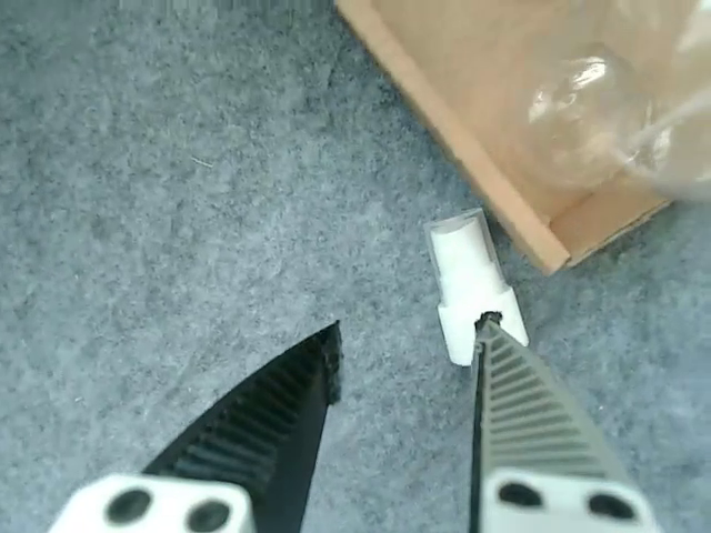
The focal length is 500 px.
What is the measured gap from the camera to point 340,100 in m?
0.151

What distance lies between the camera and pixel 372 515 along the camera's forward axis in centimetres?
17.7

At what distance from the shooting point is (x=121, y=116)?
162 mm

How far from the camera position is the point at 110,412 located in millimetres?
184

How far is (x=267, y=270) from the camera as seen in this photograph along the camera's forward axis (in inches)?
6.48

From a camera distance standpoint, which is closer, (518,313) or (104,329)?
(518,313)

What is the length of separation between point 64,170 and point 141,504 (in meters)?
0.133

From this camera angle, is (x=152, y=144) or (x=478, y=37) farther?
(x=152, y=144)

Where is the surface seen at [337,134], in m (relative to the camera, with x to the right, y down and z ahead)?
(-0.006, -0.040, 0.153)

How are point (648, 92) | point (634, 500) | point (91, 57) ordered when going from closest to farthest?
point (634, 500), point (648, 92), point (91, 57)

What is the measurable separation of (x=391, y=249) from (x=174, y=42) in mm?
92

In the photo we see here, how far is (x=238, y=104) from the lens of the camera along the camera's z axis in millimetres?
156

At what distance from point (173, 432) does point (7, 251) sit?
0.087 metres

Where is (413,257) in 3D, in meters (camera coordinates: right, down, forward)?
(0.018, -0.003, 0.157)

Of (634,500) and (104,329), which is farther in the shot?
(104,329)

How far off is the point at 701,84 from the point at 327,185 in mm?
108

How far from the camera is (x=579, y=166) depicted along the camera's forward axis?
0.143 m

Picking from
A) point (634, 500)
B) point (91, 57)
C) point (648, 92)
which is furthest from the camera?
point (91, 57)

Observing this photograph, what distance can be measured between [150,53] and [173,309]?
8.2 cm

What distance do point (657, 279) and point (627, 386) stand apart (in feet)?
0.113

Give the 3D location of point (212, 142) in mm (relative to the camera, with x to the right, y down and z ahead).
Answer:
(-45, -39, 159)

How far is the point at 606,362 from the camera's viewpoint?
15.5cm

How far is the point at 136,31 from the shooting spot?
156 millimetres
